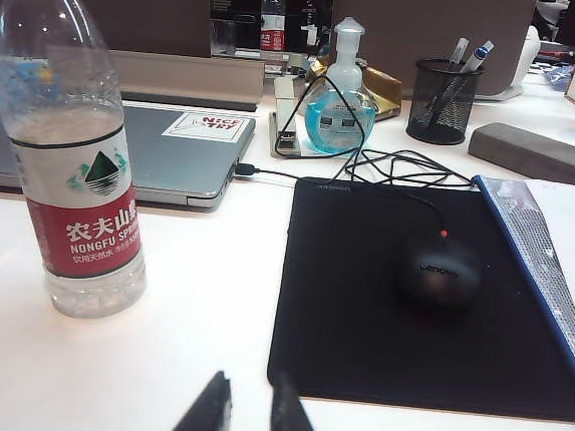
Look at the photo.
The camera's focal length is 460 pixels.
Prompt: From where this photo was taken, how far away is the spot at column 288, row 94? Measure in inches.
Response: 24.4 inches

Prompt: Tell me the distance between the spot at column 153, row 198 and the spot at column 146, row 305. Measure in inches.
Response: 5.4 inches

Prompt: Between the spot at column 189, row 183 and the spot at column 41, row 137, which is further from where the shot was taken?
Response: the spot at column 189, row 183

